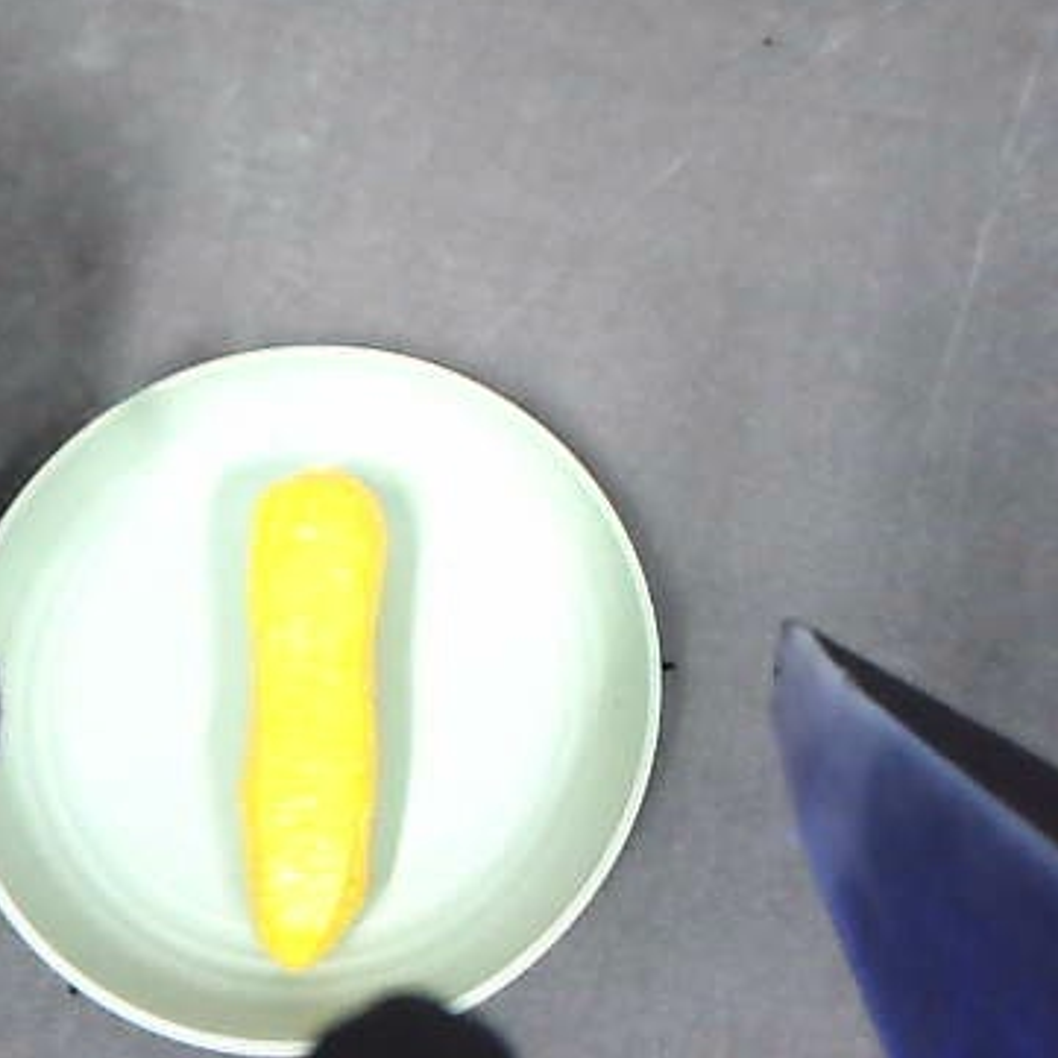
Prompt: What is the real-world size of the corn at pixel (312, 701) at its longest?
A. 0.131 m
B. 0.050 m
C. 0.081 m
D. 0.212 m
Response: A.

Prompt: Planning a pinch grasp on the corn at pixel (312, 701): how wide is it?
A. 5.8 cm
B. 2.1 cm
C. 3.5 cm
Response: C.

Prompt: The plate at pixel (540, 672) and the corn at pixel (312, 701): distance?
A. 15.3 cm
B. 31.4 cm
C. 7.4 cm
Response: C.

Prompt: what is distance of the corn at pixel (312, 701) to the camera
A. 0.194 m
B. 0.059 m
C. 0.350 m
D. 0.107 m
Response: C.

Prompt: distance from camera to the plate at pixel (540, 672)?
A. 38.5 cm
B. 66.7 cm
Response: A.

